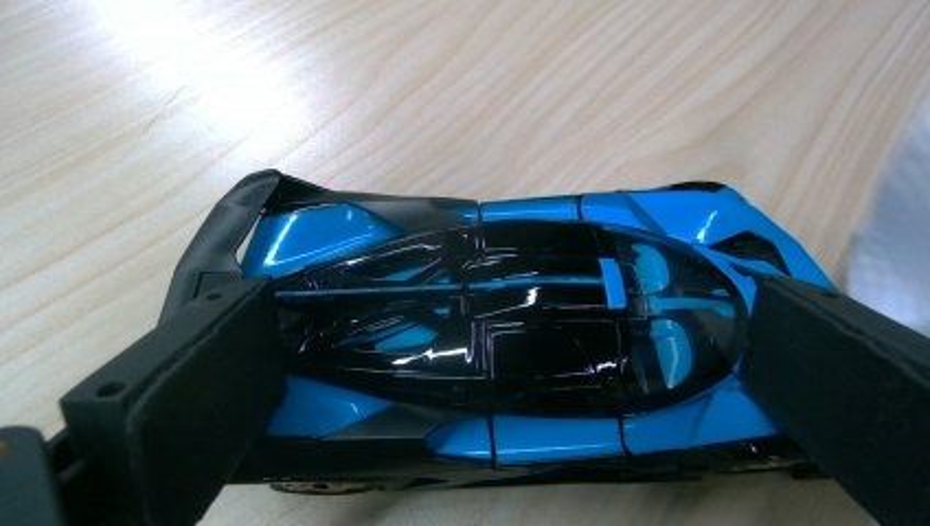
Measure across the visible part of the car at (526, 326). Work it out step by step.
True size ≈ 5.9 cm
Edge pixels: (526, 198), (526, 483)
Apparent size = 483 - 198 = 285 px
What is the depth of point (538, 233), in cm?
9.7
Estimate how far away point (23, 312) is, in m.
0.132
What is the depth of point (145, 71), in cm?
18.8
